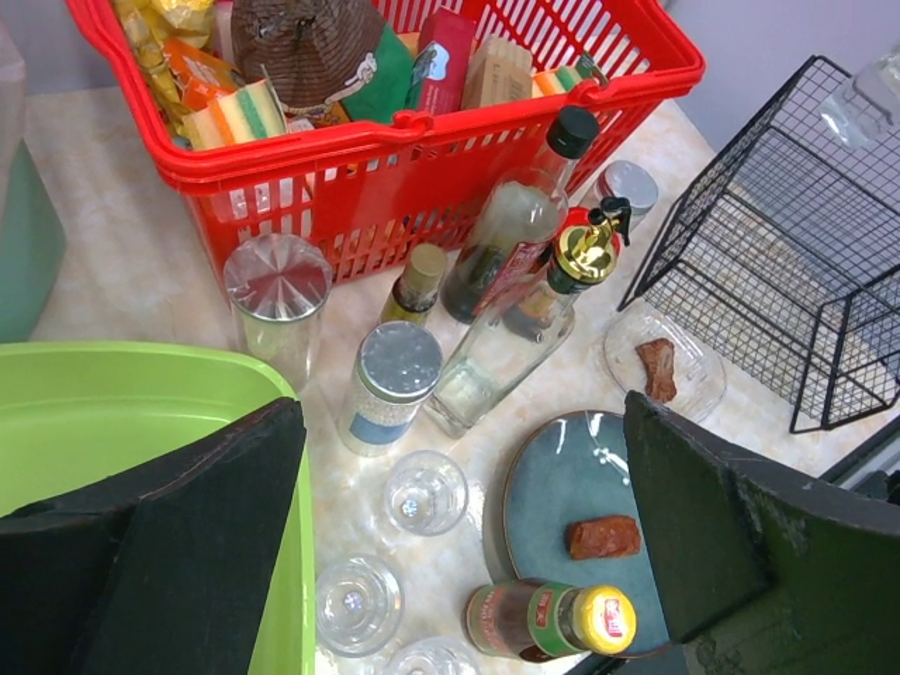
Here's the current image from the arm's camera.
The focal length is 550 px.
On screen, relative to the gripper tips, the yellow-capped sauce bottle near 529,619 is lower.
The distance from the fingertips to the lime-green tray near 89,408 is 40.0 cm.
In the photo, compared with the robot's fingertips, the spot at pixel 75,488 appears lower.
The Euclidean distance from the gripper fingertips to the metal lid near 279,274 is 25.1 cm.
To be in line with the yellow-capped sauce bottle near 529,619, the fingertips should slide 4.4 cm to the right.
